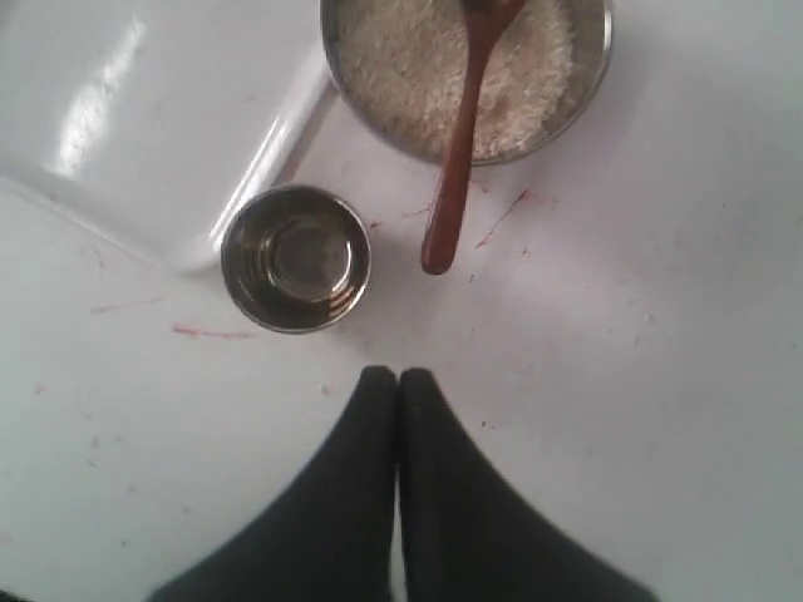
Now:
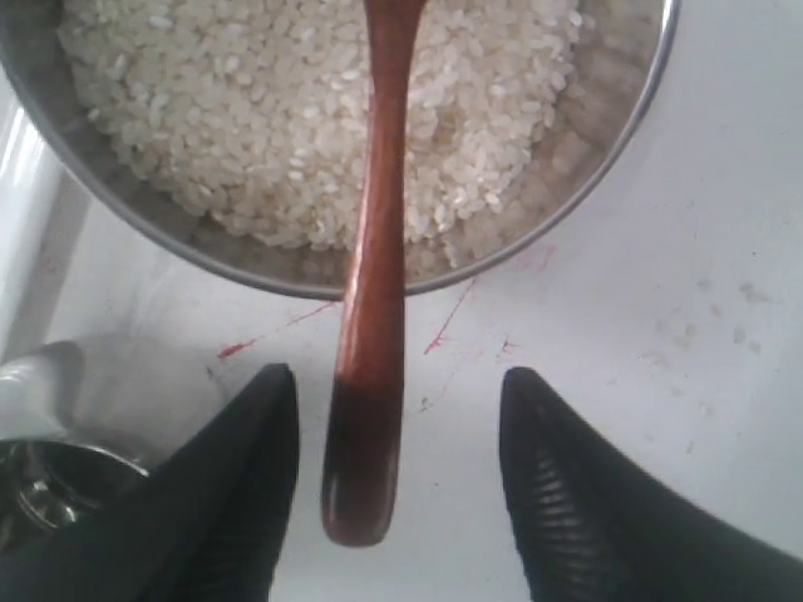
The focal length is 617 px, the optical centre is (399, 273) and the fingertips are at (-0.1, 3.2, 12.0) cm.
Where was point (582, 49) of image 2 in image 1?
[572, 78]
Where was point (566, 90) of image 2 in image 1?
[563, 98]
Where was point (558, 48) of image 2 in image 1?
[560, 76]
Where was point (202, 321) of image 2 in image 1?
[361, 205]
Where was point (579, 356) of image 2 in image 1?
[568, 267]
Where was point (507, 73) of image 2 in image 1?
[532, 85]
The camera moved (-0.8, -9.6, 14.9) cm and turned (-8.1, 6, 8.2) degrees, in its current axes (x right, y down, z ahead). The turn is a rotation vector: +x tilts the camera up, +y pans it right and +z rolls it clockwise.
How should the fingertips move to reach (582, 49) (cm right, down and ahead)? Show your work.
In image 1: (572, 78)
Lens distortion: small
Without the rotation = (572, 78) rotated by (8.1, -6, -8.2) degrees = (476, -37)
Parallax in x = 476 - 582 = -106 px
Pixels from centre = 476 - 399 = 77 px
Depth = (focal length × move right - pixels from centre × move ahead) / parallax = (617 × (-0.8) - 77 × 14.9) / (-106) = (-493.6 - 1147.3) / (-106) = -1640.9 / (-106) = 15.5 cm
Right of the camera = (x - centre x) × depth / focal length = (582 - 399) × 15.5 / 617 = 4.6 cm
Down from the camera = (y - centre y) × depth / focal length = (49 - 273) × 15.5 / 617 = -5.6 cm
From the fingertips = (right, down, depth) - fingertips = (4.6, -5.6, 15.5) - (-0.1, 3.2, 12.0) = (4.7, -8.8, 3.5) cm
Between the fingers? no
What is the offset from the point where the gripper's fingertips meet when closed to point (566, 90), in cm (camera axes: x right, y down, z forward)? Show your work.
In image 1: (563, 98)
Lens distortion: small
Without the rotation = (563, 98) rotated by (8.1, -6, -8.2) degrees = (469, -14)
Parallax in y = -14 - 90 = -104 px
Pixels from centre = -14 - 273 = -287 px
Depth = (focal length × move down - pixels from centre × move ahead) / parallax = (617 × (-9.6) - (-287) × 14.9) / (-104) = (-5923.2 - (-4276.3)) / (-104) = -1646.9 / (-104) = 15.8 cm
Right of the camera = (x - centre x) × depth / focal length = (566 - 399) × 15.8 / 617 = 4.3 cm
Down from the camera = (y - centre y) × depth / focal length = (90 - 273) × 15.8 / 617 = -4.7 cm
From the fingertips = (right, down, depth) - fingertips = (4.3, -4.7, 15.8) - (-0.1, 3.2, 12.0) = (4.4, -7.9, 3.8) cm
Between the fingers? no
